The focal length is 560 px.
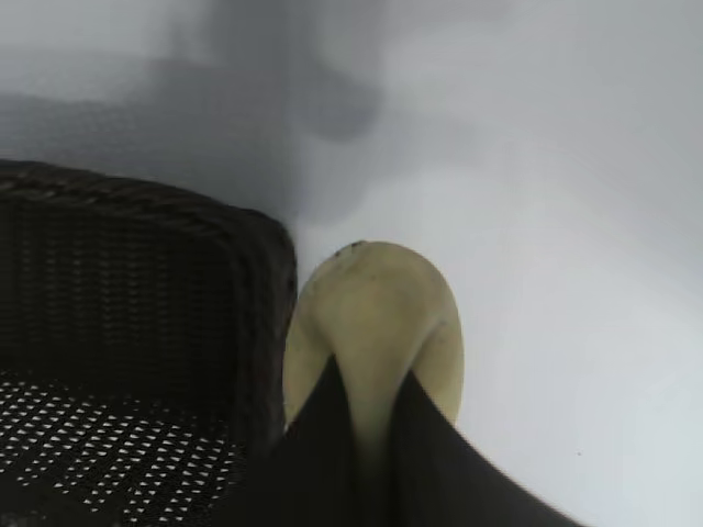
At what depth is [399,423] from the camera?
0.088 metres

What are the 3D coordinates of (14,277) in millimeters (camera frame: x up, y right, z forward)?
(-16, -212, 354)

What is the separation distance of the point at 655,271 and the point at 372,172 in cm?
14.2

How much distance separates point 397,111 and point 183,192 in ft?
0.392

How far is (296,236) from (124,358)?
134 mm

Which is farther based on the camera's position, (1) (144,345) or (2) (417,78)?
(1) (144,345)

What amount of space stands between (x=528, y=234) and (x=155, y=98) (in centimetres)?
21.4

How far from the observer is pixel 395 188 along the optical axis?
28.8 cm

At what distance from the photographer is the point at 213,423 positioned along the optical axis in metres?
0.331

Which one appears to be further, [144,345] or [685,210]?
[144,345]

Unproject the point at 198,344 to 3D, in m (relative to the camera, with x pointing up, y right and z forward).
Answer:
(-0.054, -0.091, 0.327)

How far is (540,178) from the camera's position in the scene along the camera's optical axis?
0.272 meters

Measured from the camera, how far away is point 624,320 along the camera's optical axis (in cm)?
27.1

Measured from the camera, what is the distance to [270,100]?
29.9 centimetres

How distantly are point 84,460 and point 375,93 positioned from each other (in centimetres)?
25.3

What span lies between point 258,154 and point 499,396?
7.08 inches

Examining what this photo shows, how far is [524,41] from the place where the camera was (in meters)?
0.266

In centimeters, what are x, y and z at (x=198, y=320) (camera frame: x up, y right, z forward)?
(-4.0, -9.0, 32.5)

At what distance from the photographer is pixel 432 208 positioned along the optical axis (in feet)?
0.936

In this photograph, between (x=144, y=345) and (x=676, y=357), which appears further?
(x=144, y=345)

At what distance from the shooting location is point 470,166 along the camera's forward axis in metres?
0.278
